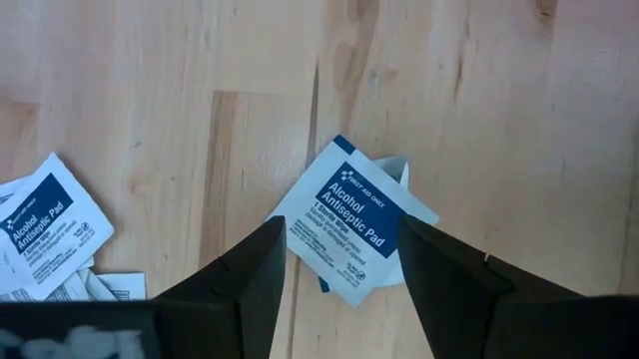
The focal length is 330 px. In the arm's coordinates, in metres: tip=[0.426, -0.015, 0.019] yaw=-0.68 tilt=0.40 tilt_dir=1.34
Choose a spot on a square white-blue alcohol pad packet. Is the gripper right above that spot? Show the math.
Square white-blue alcohol pad packet: at (351, 222)
Spot straight below the gripper: (353, 226)
Gap right in the picture ≈ 0.000 m
Gap up in the picture ≈ 0.001 m
Picture right, in the arm's axes = (cos(yaw), sin(yaw)) = (cos(-0.68), sin(-0.68)) = (0.778, -0.629)
Picture up, in the arm's axes = (-sin(yaw), cos(yaw)) = (0.629, 0.778)
Move = gap right × picture right + gap up × picture up = 0.000 × (0.778, -0.629) + 0.001 × (0.629, 0.778) = (0.001, 0.001) m
New position = tip + move = (0.426, -0.015) + (0.001, 0.001) = (0.427, -0.014) m
Length of the move = √(0.001² + 0.001²) = 0.001 m
Lined up (within 0.02 m)? 0.001 < 0.02, so yes
